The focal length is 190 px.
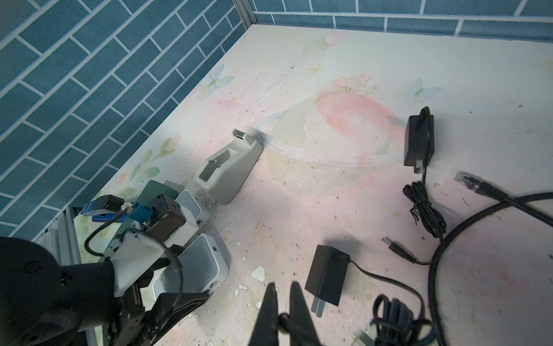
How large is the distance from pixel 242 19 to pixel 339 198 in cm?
66.3

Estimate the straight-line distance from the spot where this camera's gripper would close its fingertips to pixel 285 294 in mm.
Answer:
164

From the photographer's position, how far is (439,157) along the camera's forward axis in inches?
9.60

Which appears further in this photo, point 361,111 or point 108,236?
point 108,236

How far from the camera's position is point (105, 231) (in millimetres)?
420

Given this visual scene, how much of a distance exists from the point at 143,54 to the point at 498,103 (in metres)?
0.712

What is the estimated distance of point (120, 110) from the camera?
51.2cm

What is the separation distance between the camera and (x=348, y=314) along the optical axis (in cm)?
20.9

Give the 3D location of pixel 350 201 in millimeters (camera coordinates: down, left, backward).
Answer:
(25, -92, -260)

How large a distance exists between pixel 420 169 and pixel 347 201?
0.305 ft

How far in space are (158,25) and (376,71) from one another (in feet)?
1.776

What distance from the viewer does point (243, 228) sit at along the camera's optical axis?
300 mm

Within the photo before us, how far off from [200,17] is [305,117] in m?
0.472

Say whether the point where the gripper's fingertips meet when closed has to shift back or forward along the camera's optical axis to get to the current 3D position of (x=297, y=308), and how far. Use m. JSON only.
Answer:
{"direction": "back", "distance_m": 0.019}

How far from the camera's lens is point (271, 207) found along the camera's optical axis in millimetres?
298

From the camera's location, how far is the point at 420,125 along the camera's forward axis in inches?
9.18

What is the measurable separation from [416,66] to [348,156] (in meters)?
0.185

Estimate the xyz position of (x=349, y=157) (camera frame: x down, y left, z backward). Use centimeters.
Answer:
(-3.3, -10.1, -28.8)

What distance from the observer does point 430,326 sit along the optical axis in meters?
0.181

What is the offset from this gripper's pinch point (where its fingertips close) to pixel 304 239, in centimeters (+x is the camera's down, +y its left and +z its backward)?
(2.2, -3.2, -16.5)

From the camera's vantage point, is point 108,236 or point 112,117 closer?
point 108,236

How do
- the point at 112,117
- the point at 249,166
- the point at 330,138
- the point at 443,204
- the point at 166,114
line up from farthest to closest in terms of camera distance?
1. the point at 166,114
2. the point at 112,117
3. the point at 249,166
4. the point at 330,138
5. the point at 443,204

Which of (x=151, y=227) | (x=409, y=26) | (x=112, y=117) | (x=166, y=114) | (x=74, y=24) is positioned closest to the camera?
(x=151, y=227)

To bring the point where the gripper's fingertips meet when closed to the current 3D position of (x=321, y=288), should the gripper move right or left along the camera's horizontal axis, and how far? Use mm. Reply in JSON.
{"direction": "right", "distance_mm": 41}

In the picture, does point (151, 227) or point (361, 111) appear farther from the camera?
point (361, 111)

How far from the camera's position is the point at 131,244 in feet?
0.689

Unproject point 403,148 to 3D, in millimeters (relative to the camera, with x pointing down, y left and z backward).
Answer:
(-41, -167, -265)
